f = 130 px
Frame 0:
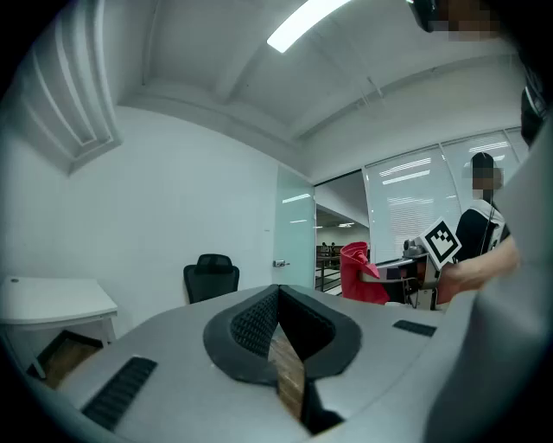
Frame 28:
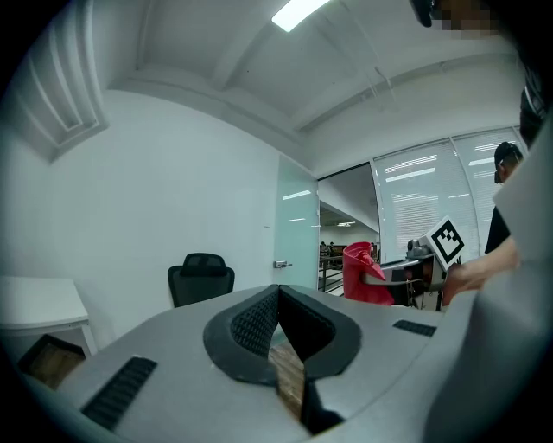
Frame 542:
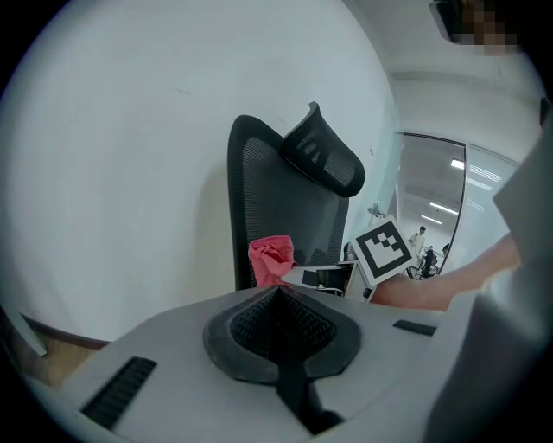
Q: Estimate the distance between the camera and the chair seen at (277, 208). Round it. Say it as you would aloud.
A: One foot
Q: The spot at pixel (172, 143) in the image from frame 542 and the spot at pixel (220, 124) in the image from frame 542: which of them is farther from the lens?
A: The spot at pixel (220, 124) in the image from frame 542
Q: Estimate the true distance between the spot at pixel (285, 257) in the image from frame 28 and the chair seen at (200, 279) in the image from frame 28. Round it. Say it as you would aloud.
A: Three feet
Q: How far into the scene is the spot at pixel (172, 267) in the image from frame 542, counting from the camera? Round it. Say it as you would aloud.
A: One foot
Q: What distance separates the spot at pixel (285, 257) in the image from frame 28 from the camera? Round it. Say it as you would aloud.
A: Five feet
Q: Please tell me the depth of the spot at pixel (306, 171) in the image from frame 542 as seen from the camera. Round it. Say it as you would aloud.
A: One foot
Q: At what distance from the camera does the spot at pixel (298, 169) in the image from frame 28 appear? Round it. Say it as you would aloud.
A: Six feet
